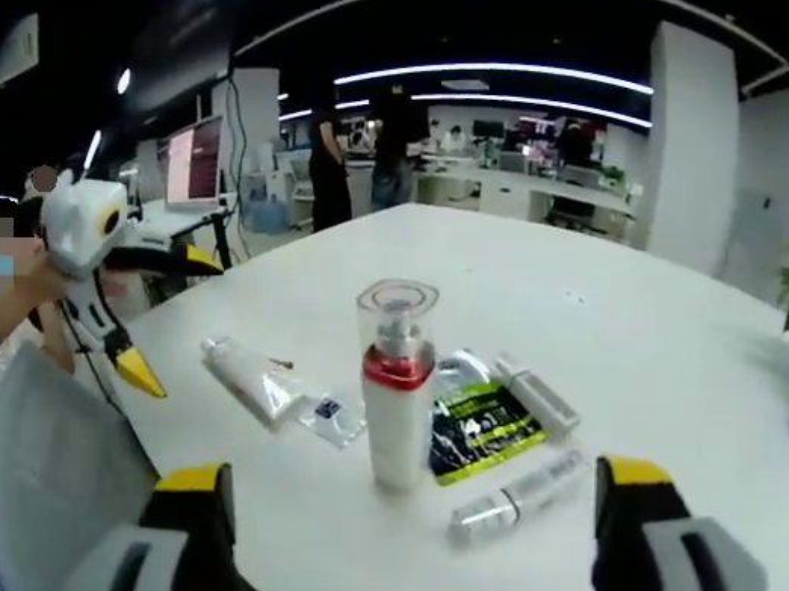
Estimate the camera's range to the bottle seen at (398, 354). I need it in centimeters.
Close to 17.1 cm.
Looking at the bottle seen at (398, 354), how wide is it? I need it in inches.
1.5 in, roughly.
